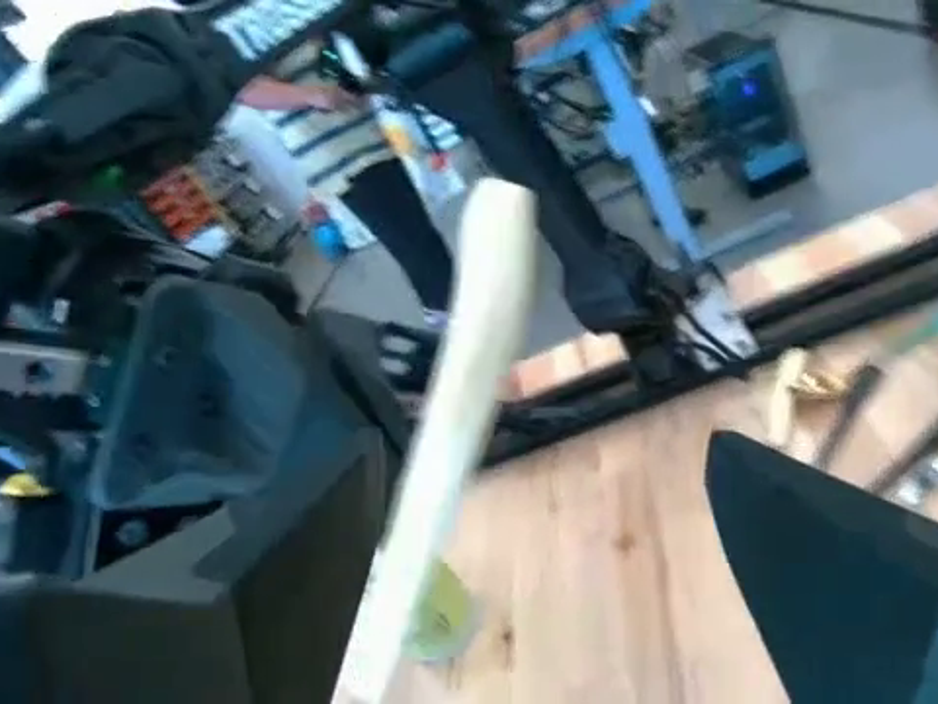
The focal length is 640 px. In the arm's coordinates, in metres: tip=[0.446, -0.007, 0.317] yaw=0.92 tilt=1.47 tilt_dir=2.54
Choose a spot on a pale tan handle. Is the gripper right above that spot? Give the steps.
Pale tan handle: pixel (446, 440)
Where the gripper would land: below the picture
Error right in the picture ≈ -0.028 m
Error up in the picture ≈ 0.030 m
Picture right, in the arm's axes = (cos(yaw), sin(yaw)) = (cos(0.92), sin(0.92)) = (0.606, 0.796)
Picture up, in the arm's axes = (-sin(yaw), cos(yaw)) = (-0.796, 0.606)
Move = error right × picture right + error up × picture up = -0.028 × (0.606, 0.796) + 0.030 × (-0.796, 0.606) = (-0.041, -0.004) m
Target = tip + move = (0.446, -0.007) + (-0.041, -0.004) = (0.405, -0.011) m
Length of the move = √((-0.041)² + (-0.004)²) = 0.041 m
Lined up (within 0.02 m)? 0.041 ≥ 0.02, so no
